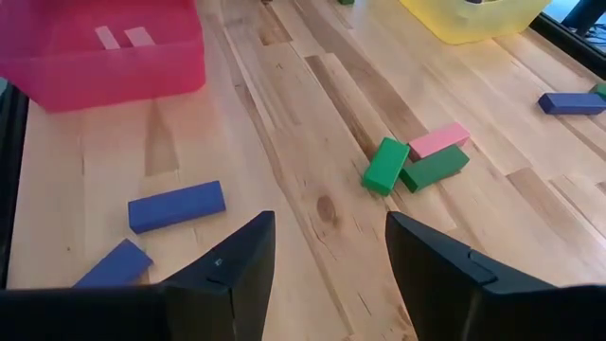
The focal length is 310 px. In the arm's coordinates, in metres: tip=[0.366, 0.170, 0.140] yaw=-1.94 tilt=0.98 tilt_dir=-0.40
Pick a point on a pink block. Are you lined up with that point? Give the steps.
Pink block: at (451, 135)
Spot straight below the gripper: (312, 311)
Gap right in the image ≈ 0.151 m
Gap up in the image ≈ 0.177 m
Image right, in the arm's axes = (cos(yaw), sin(yaw)) = (cos(-1.94), sin(-1.94)) = (-0.361, -0.933)
Image up, in the arm's axes = (-sin(yaw), cos(yaw)) = (0.933, -0.361)
Move = gap right × image right + gap up × image up = 0.151 × (-0.361, -0.933) + 0.177 × (0.933, -0.361) = (0.111, -0.205) m
Target = tip + move = (0.366, 0.170) + (0.111, -0.205) = (0.477, -0.035) m
Length of the move = √(0.111² + (-0.205)²) = 0.233 m
Lined up (within 0.02 m)? 0.233 ≥ 0.02, so no
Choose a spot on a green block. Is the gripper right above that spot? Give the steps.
Green block: at (380, 178)
Spot straight below the gripper: (312, 311)
Gap right in the image ≈ 0.064 m
Gap up in the image ≈ 0.116 m
Image right, in the arm's axes = (cos(yaw), sin(yaw)) = (cos(-1.94), sin(-1.94)) = (-0.361, -0.933)
Image up, in the arm's axes = (-sin(yaw), cos(yaw)) = (0.933, -0.361)
Move = gap right × image right + gap up × image up = 0.064 × (-0.361, -0.933) + 0.116 × (0.933, -0.361) = (0.085, -0.102) m
Target = tip + move = (0.366, 0.170) + (0.085, -0.102) = (0.451, 0.068) m
Length of the move = √(0.085² + (-0.102)²) = 0.133 m
Lined up (within 0.02 m)? 0.133 ≥ 0.02, so no
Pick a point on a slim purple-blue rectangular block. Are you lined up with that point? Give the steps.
Slim purple-blue rectangular block: at (186, 204)
Spot straight below the gripper: (312, 311)
Gap right in the image ≈ -0.108 m
Gap up in the image ≈ 0.078 m
Image right, in the arm's axes = (cos(yaw), sin(yaw)) = (cos(-1.94), sin(-1.94)) = (-0.361, -0.933)
Image up, in the arm's axes = (-sin(yaw), cos(yaw)) = (0.933, -0.361)
Move = gap right × image right + gap up × image up = -0.108 × (-0.361, -0.933) + 0.078 × (0.933, -0.361) = (0.112, 0.073) m
Target = tip + move = (0.366, 0.170) + (0.112, 0.073) = (0.478, 0.243) m
Length of the move = √(0.112² + 0.073²) = 0.134 m
Lined up (within 0.02 m)? 0.134 ≥ 0.02, so no
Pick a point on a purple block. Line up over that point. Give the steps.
Purple block: at (559, 103)
Spot straight below the gripper: (312, 311)
Gap right in the image ≈ 0.311 m
Gap up in the image ≈ 0.245 m
Image right, in the arm's axes = (cos(yaw), sin(yaw)) = (cos(-1.94), sin(-1.94)) = (-0.361, -0.933)
Image up, in the arm's axes = (-sin(yaw), cos(yaw)) = (0.933, -0.361)
Move = gap right × image right + gap up × image up = 0.311 × (-0.361, -0.933) + 0.245 × (0.933, -0.361) = (0.116, -0.379) m
Target = tip + move = (0.366, 0.170) + (0.116, -0.379) = (0.482, -0.209) m
Length of the move = √(0.116² + (-0.379)²) = 0.396 m
Lined up before moving (within 0.02 m)? 0.396 ≥ 0.02, so no
